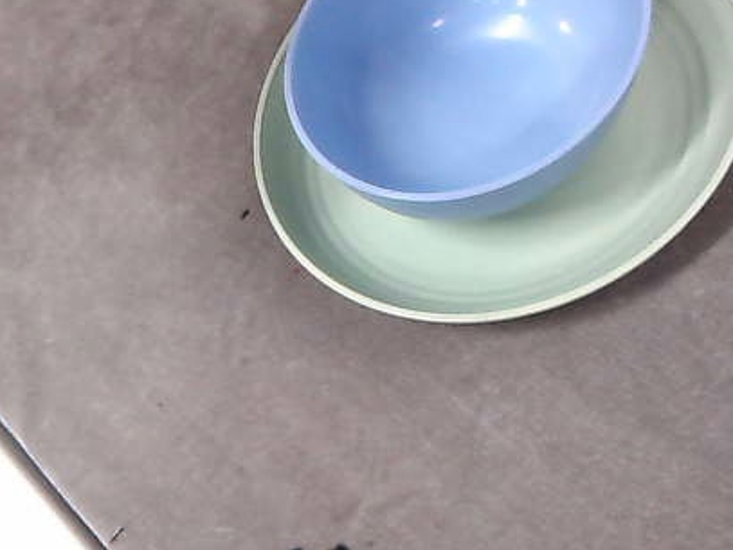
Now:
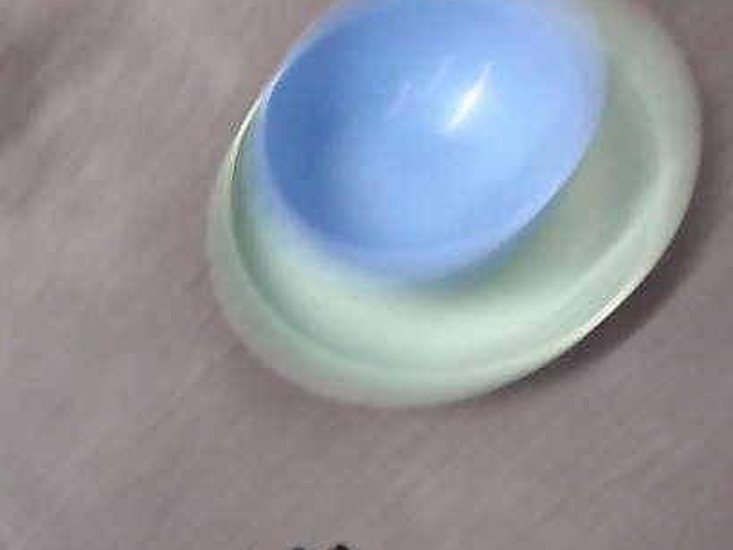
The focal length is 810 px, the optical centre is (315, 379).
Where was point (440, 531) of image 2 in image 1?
[504, 460]
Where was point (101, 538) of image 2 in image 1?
[158, 485]
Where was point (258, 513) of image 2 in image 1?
[314, 452]
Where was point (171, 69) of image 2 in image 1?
[199, 8]
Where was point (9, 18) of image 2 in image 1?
out of view
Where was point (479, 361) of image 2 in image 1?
[538, 283]
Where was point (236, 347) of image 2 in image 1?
[282, 286]
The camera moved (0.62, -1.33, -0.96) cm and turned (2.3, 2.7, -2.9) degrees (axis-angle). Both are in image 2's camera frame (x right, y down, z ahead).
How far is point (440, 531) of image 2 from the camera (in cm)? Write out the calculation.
Same point in image 1: (504, 460)
Lens distortion: small
Without the rotation = (504, 460) rotated by (-2.3, -2.7, 2.9) degrees = (460, 501)
Parallax in y = 501 - 531 = -30 px
Pixels from centre = 501 - 379 = 122 px
Depth = (focal length · move down - pixels from centre · move ahead) / parallax = (810 · (-1.33) - 122 · (-0.96)) / (-30) = (-1077.3 - (-117.12)) / (-30) = -960.18 / (-30) = 32.0 cm
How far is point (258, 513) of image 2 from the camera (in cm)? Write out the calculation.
Same point in image 1: (314, 452)
Lens distortion: small
Without the rotation = (314, 452) rotated by (-2.3, -2.7, 2.9) degrees = (271, 484)
Parallax in y = 484 - 513 = -29 px
Pixels from centre = 484 - 379 = 105 px
Depth = (focal length · move down - pixels from centre · move ahead) / parallax = (810 · (-1.33) - 105 · (-0.96)) / (-29) = (-1077.3 - (-100.8)) / (-29) = -976.5 / (-29) = 33.7 cm
